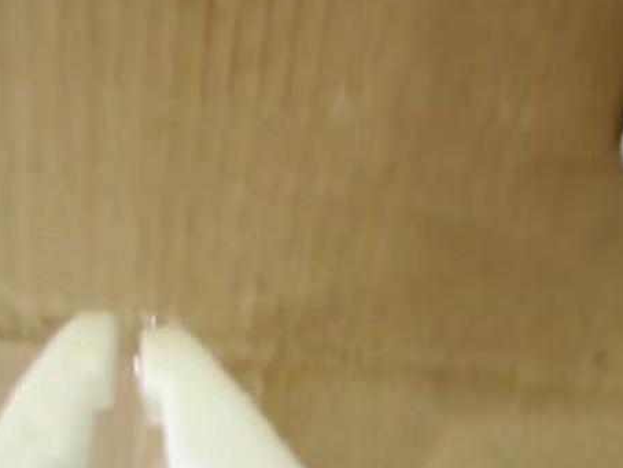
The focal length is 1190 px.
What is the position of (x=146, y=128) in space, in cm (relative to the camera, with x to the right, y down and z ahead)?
(-2.2, -1.4, 15.5)

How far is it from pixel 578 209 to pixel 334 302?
38 mm

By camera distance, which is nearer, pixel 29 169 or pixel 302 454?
pixel 29 169

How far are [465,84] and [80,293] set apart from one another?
61mm

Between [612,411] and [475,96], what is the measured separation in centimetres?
5.9

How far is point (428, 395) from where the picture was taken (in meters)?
0.179

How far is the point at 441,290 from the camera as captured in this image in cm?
17.2

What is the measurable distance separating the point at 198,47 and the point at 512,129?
0.045 m

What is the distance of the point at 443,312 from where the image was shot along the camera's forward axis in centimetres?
17.4

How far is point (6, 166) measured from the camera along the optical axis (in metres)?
0.155

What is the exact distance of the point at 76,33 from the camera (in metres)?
0.148

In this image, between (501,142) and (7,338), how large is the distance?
0.075 meters

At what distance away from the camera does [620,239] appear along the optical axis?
0.569 ft

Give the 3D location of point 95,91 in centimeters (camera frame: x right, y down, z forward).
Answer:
(-2.8, -1.9, 15.2)

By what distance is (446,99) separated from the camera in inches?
6.29

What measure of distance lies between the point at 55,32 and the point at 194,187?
0.092 feet

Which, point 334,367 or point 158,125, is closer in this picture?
point 158,125

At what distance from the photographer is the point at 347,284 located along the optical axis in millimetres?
170

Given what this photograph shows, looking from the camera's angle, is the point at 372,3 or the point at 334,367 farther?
the point at 334,367

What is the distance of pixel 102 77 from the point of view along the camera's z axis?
0.151 m

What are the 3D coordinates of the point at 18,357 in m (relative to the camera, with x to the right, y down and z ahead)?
(-0.042, 0.018, 0.167)
